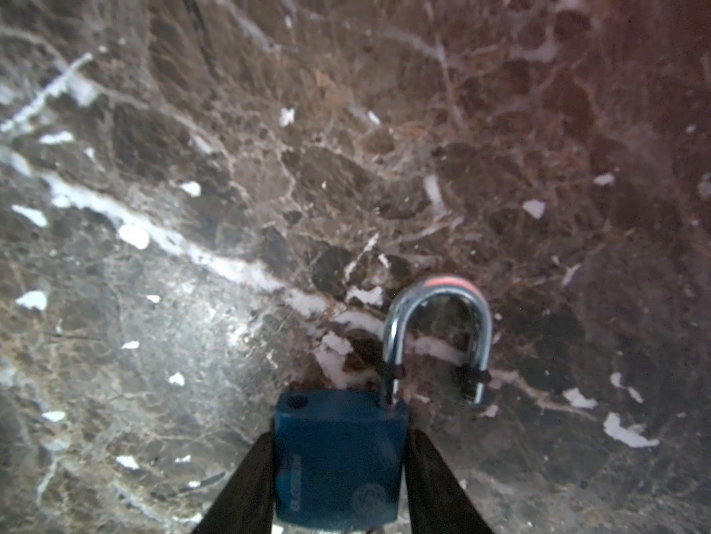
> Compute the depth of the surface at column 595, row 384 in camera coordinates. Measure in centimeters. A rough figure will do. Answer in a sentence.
That's 10 centimeters.
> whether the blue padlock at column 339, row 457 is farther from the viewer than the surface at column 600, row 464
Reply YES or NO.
NO
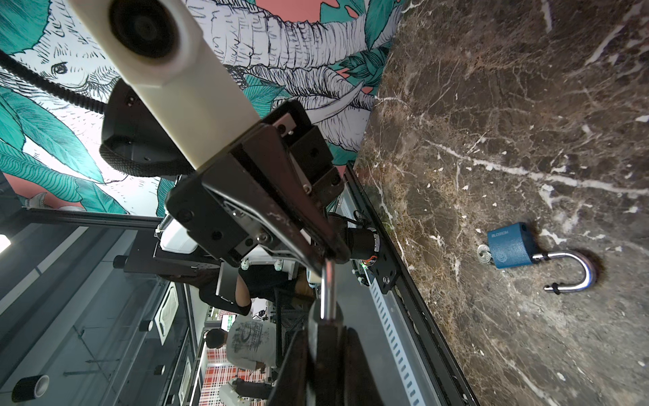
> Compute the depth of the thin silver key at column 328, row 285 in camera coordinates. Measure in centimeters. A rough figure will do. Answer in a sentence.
That's 8 centimeters.
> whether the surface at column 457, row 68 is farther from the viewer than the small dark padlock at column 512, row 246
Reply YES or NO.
YES
